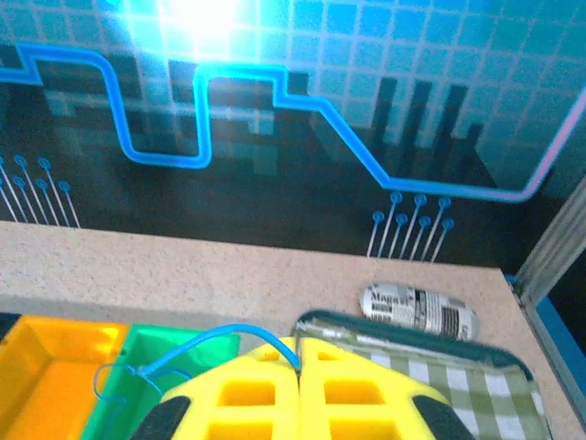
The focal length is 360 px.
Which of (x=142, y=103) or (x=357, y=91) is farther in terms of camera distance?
(x=142, y=103)

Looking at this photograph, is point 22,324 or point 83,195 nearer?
point 22,324

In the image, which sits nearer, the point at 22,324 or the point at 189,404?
the point at 189,404

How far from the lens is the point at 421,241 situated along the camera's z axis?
58.6 cm

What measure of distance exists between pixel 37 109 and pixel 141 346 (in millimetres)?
359

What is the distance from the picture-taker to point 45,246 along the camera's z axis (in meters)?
0.577

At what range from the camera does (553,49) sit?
398 mm

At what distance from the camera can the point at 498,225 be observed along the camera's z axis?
55.7 centimetres

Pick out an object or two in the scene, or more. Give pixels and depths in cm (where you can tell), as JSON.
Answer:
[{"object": "back wall", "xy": [275, 137], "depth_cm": 49.2}, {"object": "checked tray", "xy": [413, 334], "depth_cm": 47.9}, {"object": "printed roll", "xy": [417, 313], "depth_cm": 48.4}, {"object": "thin blue cable", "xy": [214, 334]}]

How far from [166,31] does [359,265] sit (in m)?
0.430

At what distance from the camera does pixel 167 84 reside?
45.6 cm

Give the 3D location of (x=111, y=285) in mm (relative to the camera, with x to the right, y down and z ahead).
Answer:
(-271, 91, 527)

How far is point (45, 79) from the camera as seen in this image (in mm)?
461

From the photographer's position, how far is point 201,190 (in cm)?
55.3

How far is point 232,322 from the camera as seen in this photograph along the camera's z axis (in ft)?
1.623

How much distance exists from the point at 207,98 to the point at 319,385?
45.6cm

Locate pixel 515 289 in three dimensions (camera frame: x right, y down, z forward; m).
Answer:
(0.378, 0.112, 0.609)

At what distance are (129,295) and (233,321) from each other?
15.7 cm
